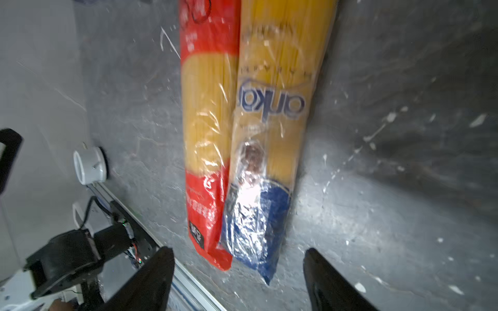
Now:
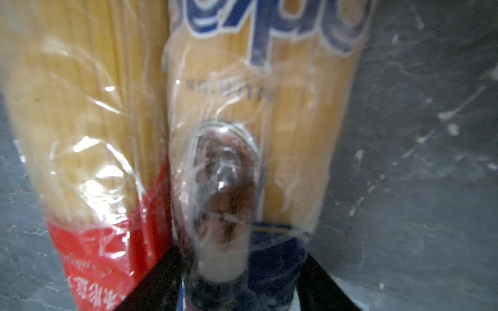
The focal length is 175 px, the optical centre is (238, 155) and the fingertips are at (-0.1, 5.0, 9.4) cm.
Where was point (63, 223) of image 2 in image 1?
[193, 172]
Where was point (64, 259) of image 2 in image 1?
[189, 191]
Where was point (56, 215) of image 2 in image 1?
[191, 169]
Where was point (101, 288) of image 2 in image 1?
[202, 205]
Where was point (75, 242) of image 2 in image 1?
[196, 182]
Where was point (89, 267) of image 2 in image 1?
[199, 195]
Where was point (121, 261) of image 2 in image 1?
[211, 193]
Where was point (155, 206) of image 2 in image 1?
[226, 171]
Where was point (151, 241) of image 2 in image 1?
[223, 187]
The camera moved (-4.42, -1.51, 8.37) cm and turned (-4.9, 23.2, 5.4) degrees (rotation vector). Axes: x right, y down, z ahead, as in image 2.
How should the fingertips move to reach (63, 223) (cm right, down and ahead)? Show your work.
Match in image 1: (193, 172)
Lens distortion: small
Without the rotation = (193, 172) rotated by (4.9, -23.2, -5.4) degrees = (106, 168)
Parallax in y = 168 - 223 = -55 px
Pixels from centre = 168 - 155 = 13 px
Depth = (focal length * move down - pixels from centre * move ahead) / parallax = (175 * (-1.51) - 13 * 8.37) / (-55) = (-264.25 - 108.81) / (-55) = -373.06 / (-55) = 6.8 cm
Right of the camera = (x - centre x) * depth / focal length = (63 - 238) * 6.8 / 175 = -6.8 cm
Down from the camera = (y - centre y) * depth / focal length = (223 - 155) * 6.8 / 175 = 2.6 cm
From the fingertips = (right, down, depth) - fingertips = (-6.8, 2.6, 6.8) - (-0.1, 5.0, 9.4) = (-6.7, -2.4, -2.6) cm
Between the fingers? no
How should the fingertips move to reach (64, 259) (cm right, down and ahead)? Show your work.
Match in image 1: (189, 191)
Lens distortion: small
Without the rotation = (189, 191) rotated by (4.9, -23.2, -5.4) degrees = (103, 191)
Parallax in y = 191 - 259 = -68 px
Pixels from centre = 191 - 155 = 36 px
Depth = (focal length * move down - pixels from centre * move ahead) / parallax = (175 * (-1.51) - 36 * 8.37) / (-68) = (-264.25 - 301.32) / (-68) = -565.57 / (-68) = 8.3 cm
Right of the camera ≈ -8.3 cm
Down from the camera ≈ 4.7 cm
From the fingertips = (right, down, depth) - fingertips = (-8.3, 4.7, 8.3) - (-0.1, 5.0, 9.4) = (-8.2, -0.3, -1.1) cm
Between the fingers? no
